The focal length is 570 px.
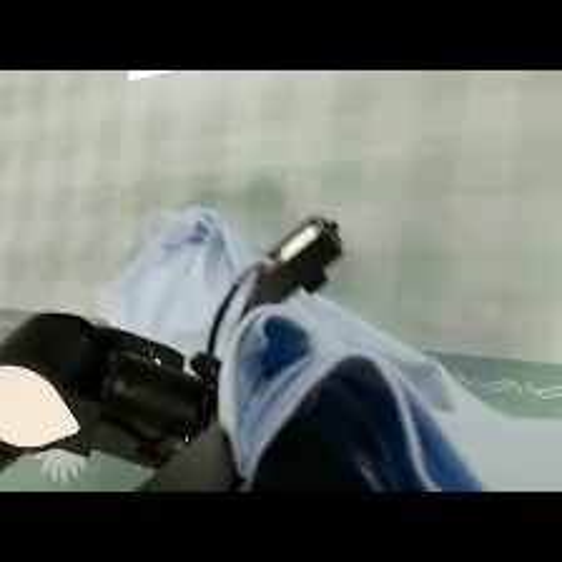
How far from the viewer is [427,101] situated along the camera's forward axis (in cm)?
46.1

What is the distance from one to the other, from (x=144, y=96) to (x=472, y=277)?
42.2cm

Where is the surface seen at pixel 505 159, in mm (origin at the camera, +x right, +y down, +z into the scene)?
(192, -113, 424)

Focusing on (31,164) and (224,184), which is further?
(31,164)

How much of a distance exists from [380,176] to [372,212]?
0.03 m

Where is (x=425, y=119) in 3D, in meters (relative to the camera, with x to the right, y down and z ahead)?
(0.145, -0.155, 0.461)

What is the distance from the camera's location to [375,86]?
19.21 inches

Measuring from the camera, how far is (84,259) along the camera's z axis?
681 mm

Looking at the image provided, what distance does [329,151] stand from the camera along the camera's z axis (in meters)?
0.51

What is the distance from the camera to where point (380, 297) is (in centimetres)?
46.9

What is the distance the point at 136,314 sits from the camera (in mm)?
590

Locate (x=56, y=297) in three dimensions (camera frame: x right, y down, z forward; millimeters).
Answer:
(-230, -18, 704)

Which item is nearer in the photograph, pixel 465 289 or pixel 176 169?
pixel 465 289

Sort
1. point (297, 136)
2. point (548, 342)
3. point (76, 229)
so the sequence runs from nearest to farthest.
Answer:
point (548, 342)
point (297, 136)
point (76, 229)

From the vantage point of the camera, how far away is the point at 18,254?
756 mm

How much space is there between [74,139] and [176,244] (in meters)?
0.25

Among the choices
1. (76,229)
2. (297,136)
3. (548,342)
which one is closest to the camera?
(548,342)

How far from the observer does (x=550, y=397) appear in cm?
39.2

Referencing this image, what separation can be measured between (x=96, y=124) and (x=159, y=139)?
11.2 cm

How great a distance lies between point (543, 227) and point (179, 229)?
1.077ft

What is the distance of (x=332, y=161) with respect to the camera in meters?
0.51

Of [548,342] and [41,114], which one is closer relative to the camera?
[548,342]

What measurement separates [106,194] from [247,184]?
199 millimetres
